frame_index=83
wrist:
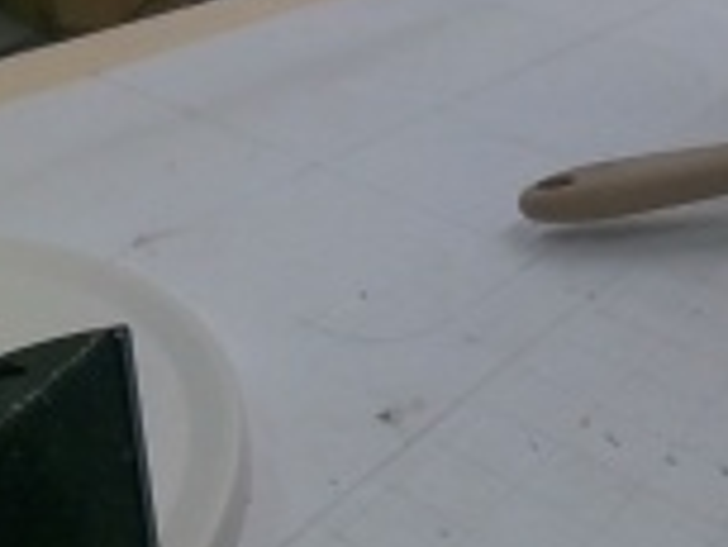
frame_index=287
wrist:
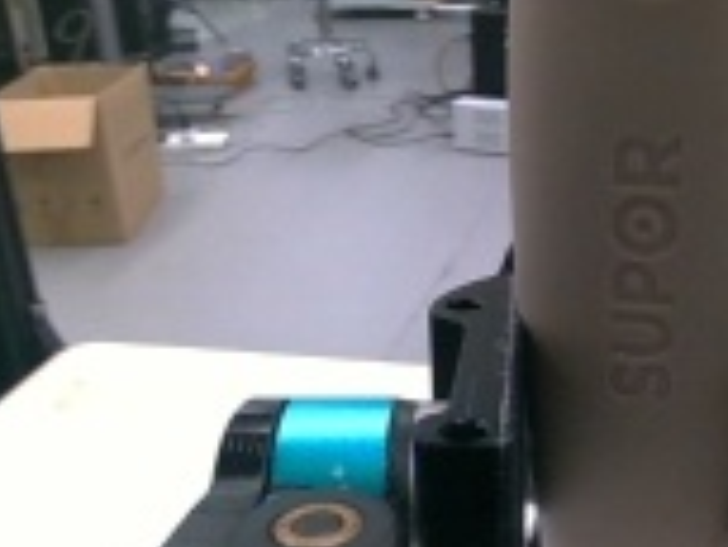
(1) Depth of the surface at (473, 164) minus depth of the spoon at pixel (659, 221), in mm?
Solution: 3043 mm.
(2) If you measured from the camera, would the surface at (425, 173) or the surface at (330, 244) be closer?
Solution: The surface at (330, 244) is in front.
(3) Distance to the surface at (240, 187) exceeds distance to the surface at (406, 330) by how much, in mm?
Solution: My estimate is 879 mm.
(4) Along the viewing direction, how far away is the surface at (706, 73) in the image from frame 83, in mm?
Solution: About 489 mm.
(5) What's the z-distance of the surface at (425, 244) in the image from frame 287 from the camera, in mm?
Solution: Roughly 2548 mm from the viewpoint.
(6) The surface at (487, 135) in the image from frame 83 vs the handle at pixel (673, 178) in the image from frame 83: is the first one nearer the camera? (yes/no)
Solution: no
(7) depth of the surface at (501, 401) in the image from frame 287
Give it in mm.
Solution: 82 mm.
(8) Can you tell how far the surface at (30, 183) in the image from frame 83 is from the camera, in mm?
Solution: That's 391 mm.
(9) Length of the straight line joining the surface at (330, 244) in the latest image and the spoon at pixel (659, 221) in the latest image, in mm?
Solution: 2510 mm
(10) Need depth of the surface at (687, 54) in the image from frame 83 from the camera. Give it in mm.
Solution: 509 mm, roughly.
